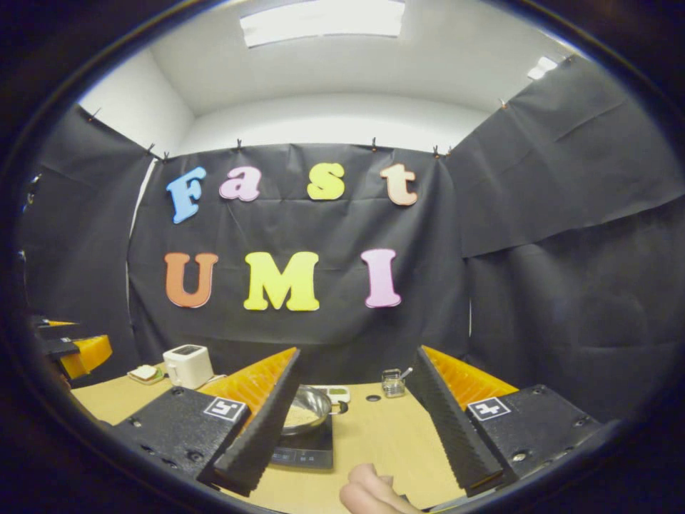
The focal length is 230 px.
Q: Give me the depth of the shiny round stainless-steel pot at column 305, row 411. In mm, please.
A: 517mm
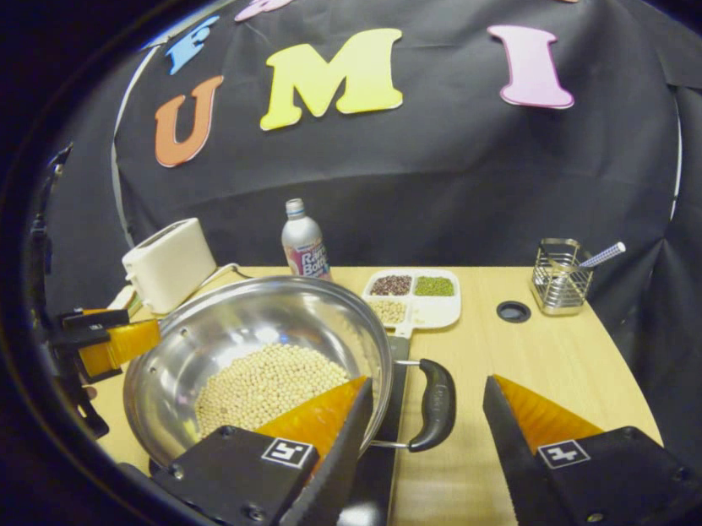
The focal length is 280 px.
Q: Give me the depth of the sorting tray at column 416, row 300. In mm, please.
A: 413mm
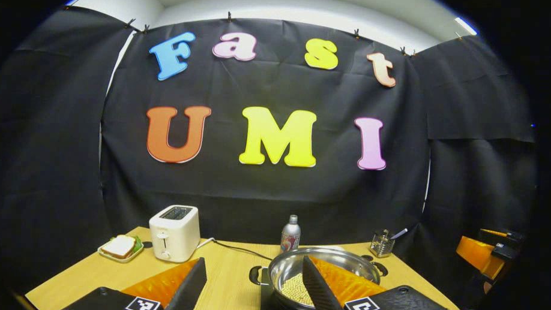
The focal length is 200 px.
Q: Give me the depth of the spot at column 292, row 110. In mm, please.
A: 899mm
